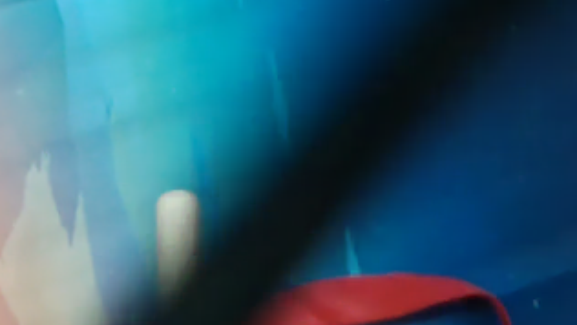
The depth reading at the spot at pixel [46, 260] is 0.387m.
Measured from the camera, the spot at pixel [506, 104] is 0.436m away.
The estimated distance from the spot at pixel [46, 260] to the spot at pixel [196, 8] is 0.142m.
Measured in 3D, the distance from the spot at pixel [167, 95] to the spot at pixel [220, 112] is 0.027m.
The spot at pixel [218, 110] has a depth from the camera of 0.402m.
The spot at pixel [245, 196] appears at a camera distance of 0.408m.
